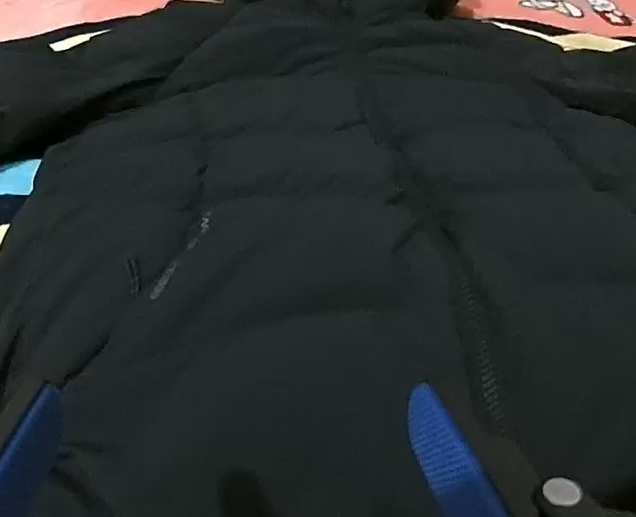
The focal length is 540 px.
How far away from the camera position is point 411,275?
21.2 cm

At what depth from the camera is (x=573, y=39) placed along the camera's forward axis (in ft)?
2.030

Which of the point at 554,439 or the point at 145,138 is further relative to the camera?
the point at 145,138

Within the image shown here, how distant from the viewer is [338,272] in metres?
0.206

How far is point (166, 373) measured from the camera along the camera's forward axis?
172 mm

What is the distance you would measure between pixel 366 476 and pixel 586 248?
0.538 feet

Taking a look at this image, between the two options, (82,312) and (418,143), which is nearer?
(82,312)

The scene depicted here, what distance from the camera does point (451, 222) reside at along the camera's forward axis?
10.43 inches

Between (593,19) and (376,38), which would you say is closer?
(376,38)

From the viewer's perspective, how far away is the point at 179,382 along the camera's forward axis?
17.0 cm

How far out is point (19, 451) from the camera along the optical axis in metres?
0.078

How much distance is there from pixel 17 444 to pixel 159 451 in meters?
0.088

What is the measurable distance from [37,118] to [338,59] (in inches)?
10.03

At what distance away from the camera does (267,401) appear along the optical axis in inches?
6.58

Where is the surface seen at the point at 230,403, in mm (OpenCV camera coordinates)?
(-27, 47, 166)

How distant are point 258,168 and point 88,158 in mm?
96

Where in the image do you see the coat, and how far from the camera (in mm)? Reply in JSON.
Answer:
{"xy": [358, 263], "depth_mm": 212}

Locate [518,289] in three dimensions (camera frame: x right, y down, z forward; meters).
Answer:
(0.085, 0.013, 0.215)
